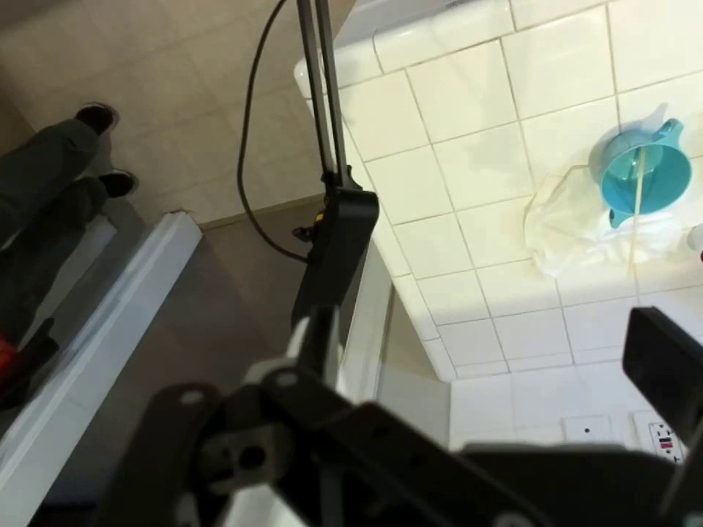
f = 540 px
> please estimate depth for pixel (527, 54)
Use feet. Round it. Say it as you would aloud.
two feet
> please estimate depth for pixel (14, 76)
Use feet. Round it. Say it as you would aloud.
six feet
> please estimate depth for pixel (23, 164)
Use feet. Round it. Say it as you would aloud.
six feet
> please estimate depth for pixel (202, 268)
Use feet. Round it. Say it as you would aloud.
eight feet
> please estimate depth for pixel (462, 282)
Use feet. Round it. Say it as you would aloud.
three feet
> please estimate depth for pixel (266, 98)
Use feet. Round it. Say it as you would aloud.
six feet
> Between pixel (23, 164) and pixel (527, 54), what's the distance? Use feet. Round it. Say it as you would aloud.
five feet
